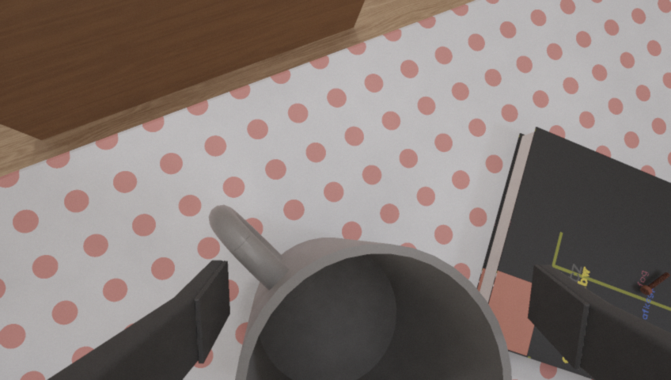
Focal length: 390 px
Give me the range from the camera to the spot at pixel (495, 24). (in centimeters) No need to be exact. The spot at pixel (495, 24) has a depth from the camera of 26 cm.
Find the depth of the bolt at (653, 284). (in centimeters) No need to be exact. From where the picture was taken, the bolt at (653, 284) is about 24 cm away.
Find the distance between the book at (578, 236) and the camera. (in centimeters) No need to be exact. The distance from the camera to the book at (578, 236) is 24 cm.
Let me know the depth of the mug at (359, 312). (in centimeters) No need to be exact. The depth of the mug at (359, 312) is 22 cm.
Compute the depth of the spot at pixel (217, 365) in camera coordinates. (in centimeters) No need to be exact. The range from the camera to the spot at pixel (217, 365) is 21 cm.
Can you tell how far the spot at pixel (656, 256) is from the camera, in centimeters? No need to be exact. The spot at pixel (656, 256) lies at roughly 24 cm from the camera.
